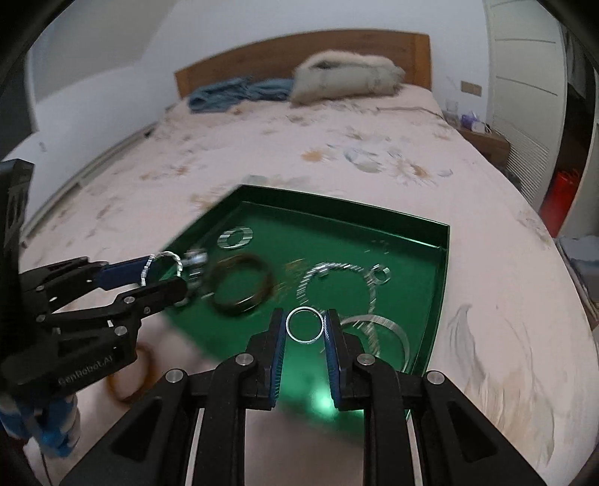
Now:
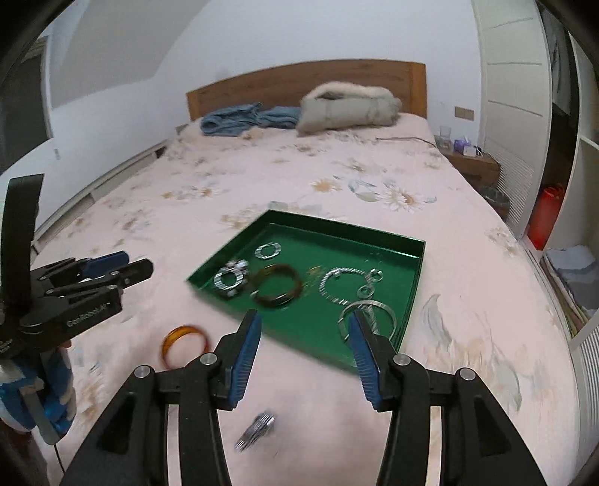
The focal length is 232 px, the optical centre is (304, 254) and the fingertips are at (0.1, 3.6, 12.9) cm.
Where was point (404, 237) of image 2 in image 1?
[420, 219]
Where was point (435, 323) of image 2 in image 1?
[465, 349]
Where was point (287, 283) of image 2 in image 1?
[252, 282]
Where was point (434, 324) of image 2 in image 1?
[463, 352]
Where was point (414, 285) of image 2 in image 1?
[437, 290]
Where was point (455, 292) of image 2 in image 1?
[489, 301]
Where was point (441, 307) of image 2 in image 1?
[472, 325]
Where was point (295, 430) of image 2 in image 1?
out of view
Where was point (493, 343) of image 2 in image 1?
[534, 374]
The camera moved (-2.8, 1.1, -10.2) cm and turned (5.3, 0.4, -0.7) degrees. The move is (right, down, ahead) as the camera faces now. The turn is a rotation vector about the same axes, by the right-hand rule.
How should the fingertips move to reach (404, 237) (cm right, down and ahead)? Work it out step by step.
In image 1: (420, 219)
Lens distortion: too large to triangulate
Depth ~ 33.4 cm
Right of the camera ~ 15.4 cm
Down from the camera ~ -2.7 cm
From the fingertips = (right, down, depth) - fingertips = (15.4, -2.7, 33.4) - (0.1, 3.6, 12.9) = (15.3, -6.3, 20.5) cm
Would closing now pinch that exact spot? no
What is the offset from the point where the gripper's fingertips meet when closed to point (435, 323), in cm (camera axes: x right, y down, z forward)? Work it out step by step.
In image 1: (465, 349)
Lens distortion: too large to triangulate
Depth ~ 24.0 cm
Right of the camera ~ 15.9 cm
Down from the camera ~ 8.3 cm
From the fingertips = (right, down, depth) - fingertips = (15.9, 8.3, 24.0) - (0.1, 3.6, 12.9) = (15.8, 4.7, 11.1) cm
Would closing now pinch that exact spot? no
